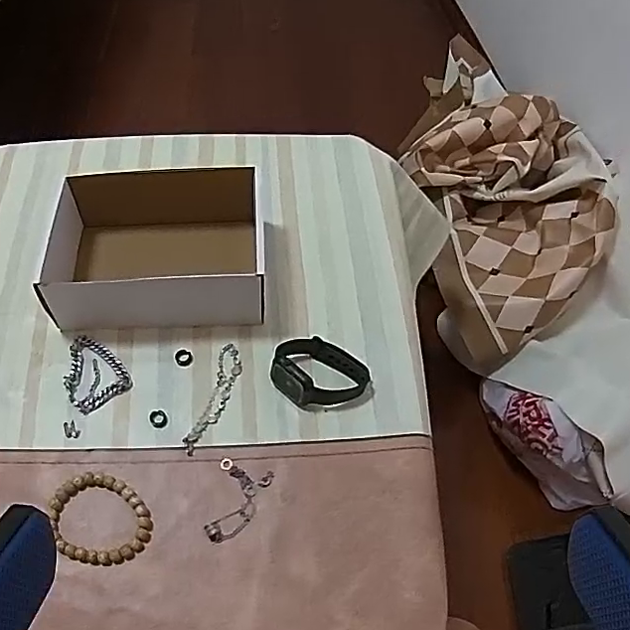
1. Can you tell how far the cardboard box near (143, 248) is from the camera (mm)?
550mm
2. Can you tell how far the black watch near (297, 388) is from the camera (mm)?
463mm
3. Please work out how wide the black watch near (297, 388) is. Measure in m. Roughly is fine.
0.08m
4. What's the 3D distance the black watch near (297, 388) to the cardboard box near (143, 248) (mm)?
207mm
